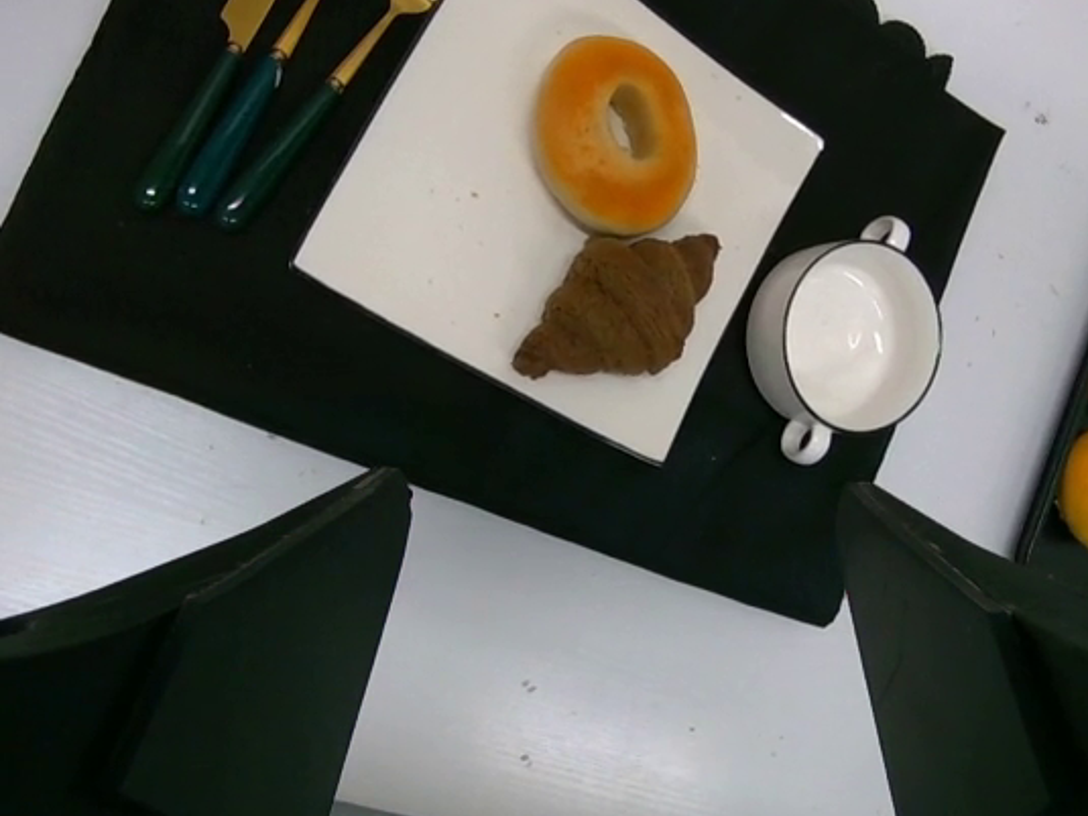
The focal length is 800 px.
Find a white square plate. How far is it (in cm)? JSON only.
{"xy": [440, 232], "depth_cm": 39.2}
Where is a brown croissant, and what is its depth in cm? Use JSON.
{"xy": [621, 314], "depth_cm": 39.2}
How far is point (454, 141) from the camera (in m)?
0.392
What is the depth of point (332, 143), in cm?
37.8
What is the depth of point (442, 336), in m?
0.396
